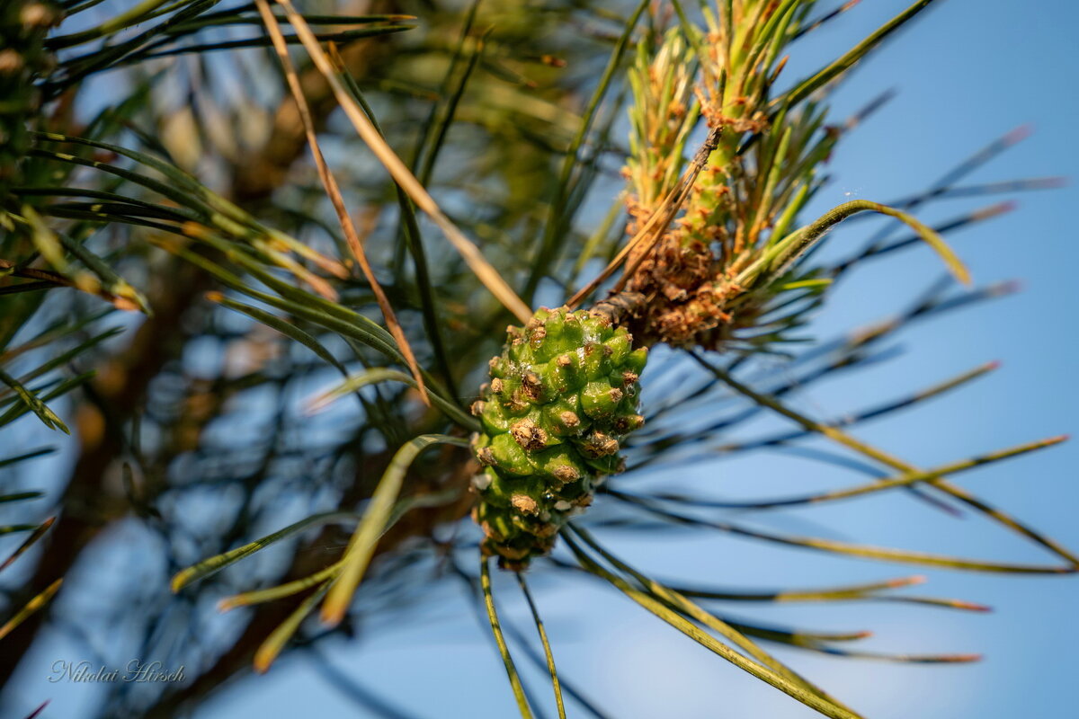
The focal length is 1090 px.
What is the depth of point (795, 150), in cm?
13.8
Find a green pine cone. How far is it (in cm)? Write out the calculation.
Position in the image: (550, 426)
Endpoints: (501, 563), (593, 312)
Size in the image = √((593 - 501)² + (563 - 312)²) = 267 px
Actual size ≈ 3.0 cm
Distance from the camera = focal length × actual size / size in the image = 1090 × 3.0 / 267 = 12.2 cm
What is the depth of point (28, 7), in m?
0.108
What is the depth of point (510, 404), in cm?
12.2
